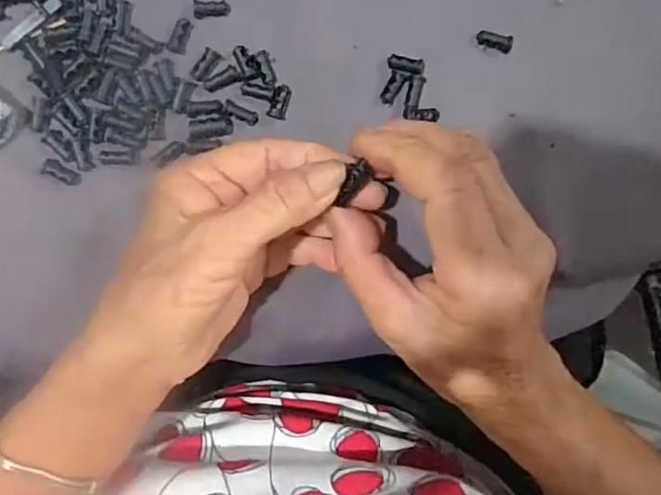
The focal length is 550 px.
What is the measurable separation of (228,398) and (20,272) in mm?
140

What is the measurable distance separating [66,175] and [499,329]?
7.87 inches

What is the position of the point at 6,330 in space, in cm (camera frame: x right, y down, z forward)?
(-15.7, 4.0, 25.5)

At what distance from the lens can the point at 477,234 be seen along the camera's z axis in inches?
7.66

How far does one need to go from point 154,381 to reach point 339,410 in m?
0.141

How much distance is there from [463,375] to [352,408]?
0.402ft

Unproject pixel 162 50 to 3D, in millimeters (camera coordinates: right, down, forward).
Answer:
(-83, -97, 253)

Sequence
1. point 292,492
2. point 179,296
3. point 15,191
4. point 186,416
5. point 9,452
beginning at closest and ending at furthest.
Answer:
point 179,296, point 9,452, point 15,191, point 292,492, point 186,416

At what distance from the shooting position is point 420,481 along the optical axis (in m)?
0.285

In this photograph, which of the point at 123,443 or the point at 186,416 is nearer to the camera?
the point at 123,443

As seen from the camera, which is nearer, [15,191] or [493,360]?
[493,360]

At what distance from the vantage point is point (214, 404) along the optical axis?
0.327 metres

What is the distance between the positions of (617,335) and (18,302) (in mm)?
816

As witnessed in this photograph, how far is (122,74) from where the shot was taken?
25.0 centimetres

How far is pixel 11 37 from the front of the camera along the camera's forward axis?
0.788ft

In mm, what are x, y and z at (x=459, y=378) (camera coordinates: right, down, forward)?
(49, 50, 229)

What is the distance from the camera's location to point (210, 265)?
19.7 cm

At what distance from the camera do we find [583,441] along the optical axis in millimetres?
254

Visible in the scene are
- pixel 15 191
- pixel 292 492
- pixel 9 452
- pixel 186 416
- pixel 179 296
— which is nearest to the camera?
pixel 179 296

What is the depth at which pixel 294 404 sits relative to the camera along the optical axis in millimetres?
327

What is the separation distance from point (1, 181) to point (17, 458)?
124 mm

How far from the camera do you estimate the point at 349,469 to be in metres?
0.293
